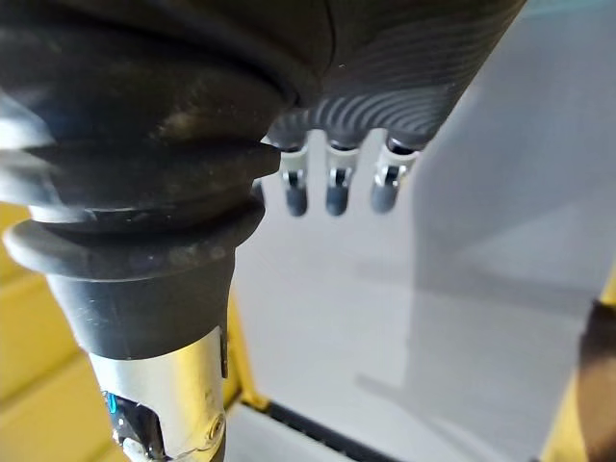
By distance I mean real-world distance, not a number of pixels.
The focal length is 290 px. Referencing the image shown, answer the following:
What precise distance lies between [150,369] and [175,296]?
0.022 m

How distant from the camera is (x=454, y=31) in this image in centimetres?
6.4

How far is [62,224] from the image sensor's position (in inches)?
2.11

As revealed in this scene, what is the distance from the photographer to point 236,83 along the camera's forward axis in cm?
5.2

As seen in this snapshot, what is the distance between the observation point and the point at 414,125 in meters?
0.109

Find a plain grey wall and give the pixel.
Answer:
(481,290)

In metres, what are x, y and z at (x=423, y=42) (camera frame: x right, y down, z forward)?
(0.027, -0.045, 0.066)

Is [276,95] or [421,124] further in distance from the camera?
[421,124]

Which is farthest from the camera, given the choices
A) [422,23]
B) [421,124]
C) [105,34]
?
[421,124]

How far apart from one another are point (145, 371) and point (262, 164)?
0.058m

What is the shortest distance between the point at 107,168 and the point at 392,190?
0.533ft

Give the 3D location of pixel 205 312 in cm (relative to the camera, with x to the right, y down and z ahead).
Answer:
(-2.3, 1.7, 7.1)

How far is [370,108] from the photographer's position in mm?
95

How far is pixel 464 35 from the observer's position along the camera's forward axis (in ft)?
0.213

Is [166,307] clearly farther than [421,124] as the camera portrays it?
No

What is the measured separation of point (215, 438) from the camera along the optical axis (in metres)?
0.093

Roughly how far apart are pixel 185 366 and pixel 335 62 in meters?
0.084

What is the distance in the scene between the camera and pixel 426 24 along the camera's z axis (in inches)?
2.46
